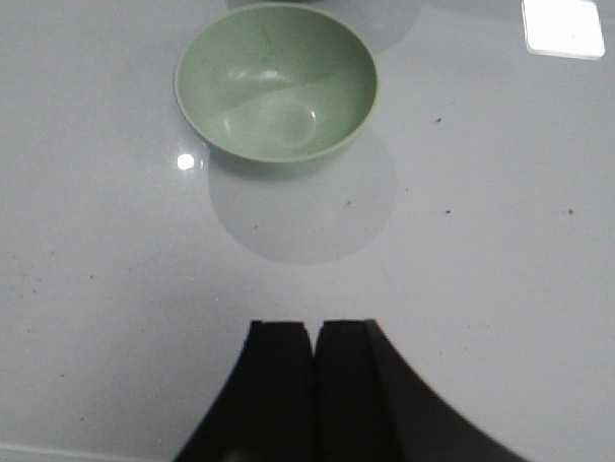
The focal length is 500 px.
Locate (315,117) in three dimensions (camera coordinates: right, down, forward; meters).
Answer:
(0.006, -0.088, 0.388)

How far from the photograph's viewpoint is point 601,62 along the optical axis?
0.423m

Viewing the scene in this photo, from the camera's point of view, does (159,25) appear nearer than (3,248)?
No

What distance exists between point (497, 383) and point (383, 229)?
0.392 feet

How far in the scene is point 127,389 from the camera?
0.298 m

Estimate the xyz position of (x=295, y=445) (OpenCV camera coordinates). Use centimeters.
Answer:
(-0.2, 3.1, 7.4)

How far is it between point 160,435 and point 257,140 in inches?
8.22

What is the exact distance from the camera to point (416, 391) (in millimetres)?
85

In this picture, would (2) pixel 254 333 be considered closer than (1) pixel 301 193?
Yes

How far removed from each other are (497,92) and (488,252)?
14.2cm

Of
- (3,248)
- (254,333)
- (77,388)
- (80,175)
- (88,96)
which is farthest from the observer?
(88,96)

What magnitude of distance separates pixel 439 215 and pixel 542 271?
3.01 inches

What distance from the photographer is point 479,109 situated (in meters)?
0.396

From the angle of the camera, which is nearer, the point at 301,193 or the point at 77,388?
the point at 77,388

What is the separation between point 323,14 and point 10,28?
0.844ft

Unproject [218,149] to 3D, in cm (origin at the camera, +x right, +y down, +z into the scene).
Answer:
(-5.6, -5.1, 31.2)

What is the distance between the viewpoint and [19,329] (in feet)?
1.011

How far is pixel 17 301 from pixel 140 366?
9.0cm

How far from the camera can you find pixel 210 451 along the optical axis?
2.87 inches

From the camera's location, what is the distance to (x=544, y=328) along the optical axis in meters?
0.325

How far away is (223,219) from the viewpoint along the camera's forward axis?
346mm

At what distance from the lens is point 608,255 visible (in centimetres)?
34.9

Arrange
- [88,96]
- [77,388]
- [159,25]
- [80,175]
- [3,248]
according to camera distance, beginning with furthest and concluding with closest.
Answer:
[159,25]
[88,96]
[80,175]
[3,248]
[77,388]
